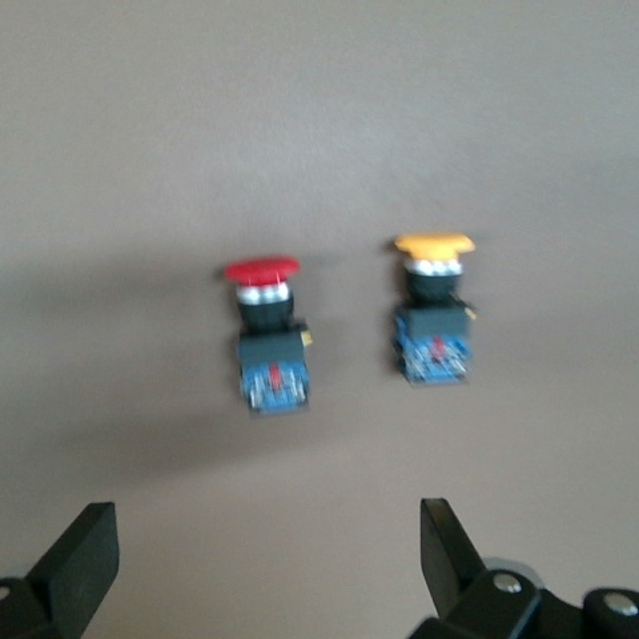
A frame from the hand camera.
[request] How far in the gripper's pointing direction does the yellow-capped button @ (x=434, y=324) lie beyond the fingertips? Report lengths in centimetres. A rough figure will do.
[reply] 11
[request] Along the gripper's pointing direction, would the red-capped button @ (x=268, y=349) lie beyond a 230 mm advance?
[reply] no
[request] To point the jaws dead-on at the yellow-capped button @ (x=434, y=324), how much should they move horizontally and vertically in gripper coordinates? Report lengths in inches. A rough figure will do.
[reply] 3 right / 2 up
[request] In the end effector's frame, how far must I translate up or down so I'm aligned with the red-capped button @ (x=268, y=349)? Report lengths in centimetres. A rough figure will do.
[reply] 3 up
